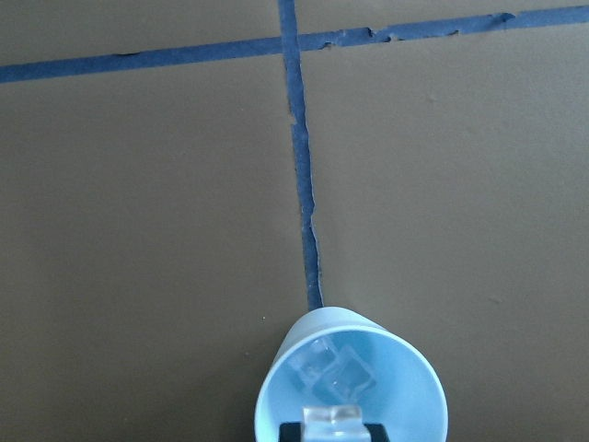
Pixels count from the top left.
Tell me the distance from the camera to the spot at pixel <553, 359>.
254 mm
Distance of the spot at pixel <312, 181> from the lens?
251 mm
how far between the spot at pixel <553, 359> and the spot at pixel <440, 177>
129 mm
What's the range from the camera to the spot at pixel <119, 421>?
252 mm
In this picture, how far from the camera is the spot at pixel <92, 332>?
252 mm
